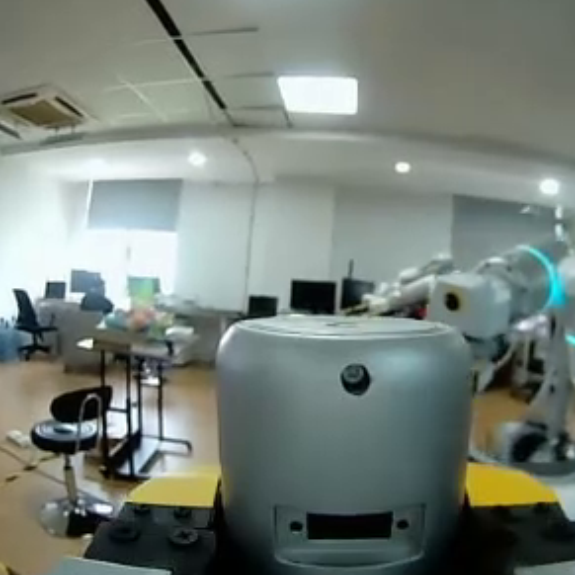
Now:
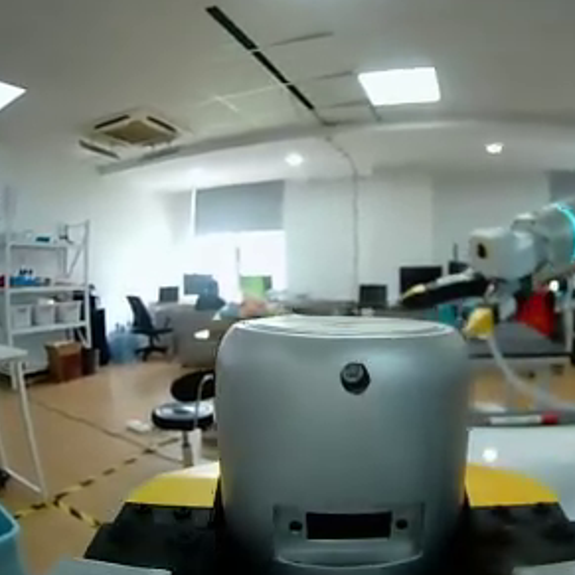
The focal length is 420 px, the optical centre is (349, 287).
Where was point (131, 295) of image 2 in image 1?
[18, 288]
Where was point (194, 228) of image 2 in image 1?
[87, 221]
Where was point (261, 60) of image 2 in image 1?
[182, 49]
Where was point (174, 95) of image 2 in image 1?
[86, 77]
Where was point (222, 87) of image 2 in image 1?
[136, 74]
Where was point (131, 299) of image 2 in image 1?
[17, 292]
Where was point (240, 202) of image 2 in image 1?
[136, 198]
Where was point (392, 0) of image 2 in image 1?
[330, 3]
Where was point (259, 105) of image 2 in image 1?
[170, 98]
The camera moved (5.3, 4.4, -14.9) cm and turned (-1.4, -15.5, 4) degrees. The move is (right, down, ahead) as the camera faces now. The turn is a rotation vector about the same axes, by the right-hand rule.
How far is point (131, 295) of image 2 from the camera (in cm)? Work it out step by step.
In image 1: (18, 288)
Lens distortion: too large to triangulate
Depth by eye ≈ 499.9 cm
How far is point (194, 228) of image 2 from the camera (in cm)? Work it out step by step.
In image 1: (87, 221)
Lens distortion: too large to triangulate
Depth by eye ≈ 545.0 cm
